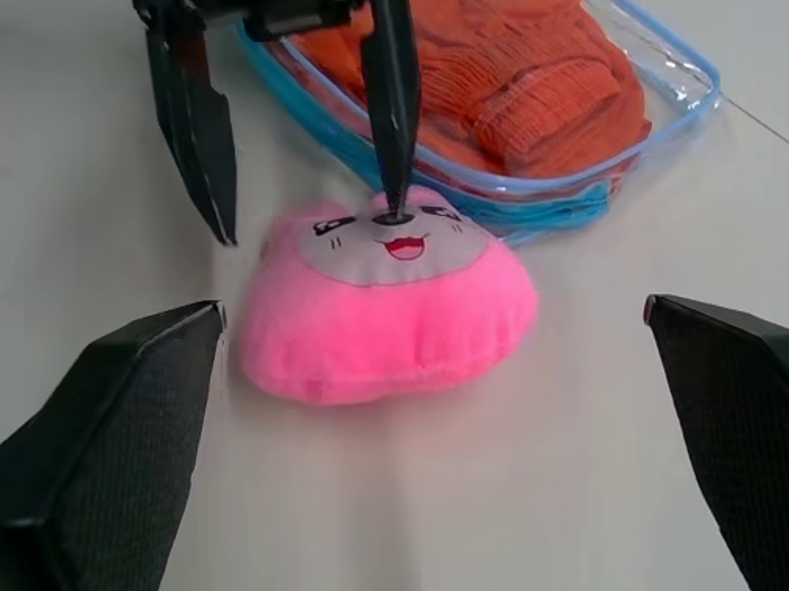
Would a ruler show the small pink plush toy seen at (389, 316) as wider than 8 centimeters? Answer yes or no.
no

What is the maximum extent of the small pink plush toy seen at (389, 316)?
9.0 centimeters

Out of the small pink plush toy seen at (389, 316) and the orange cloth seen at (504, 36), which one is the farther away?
the orange cloth

